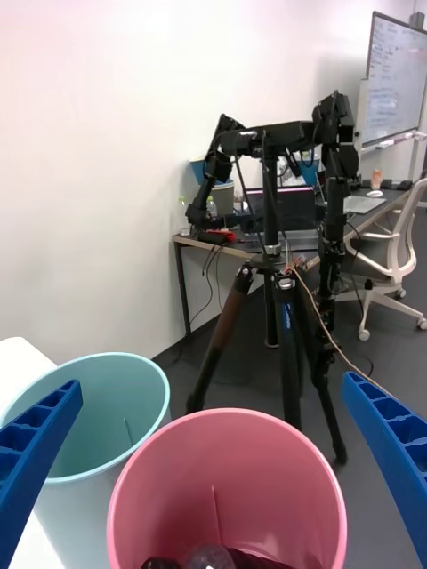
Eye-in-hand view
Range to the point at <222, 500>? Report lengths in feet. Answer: 1.2 feet
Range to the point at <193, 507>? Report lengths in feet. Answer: 1.1 feet
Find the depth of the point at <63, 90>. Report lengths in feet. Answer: 4.3 feet
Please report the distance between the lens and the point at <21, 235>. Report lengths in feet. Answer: 4.3 feet
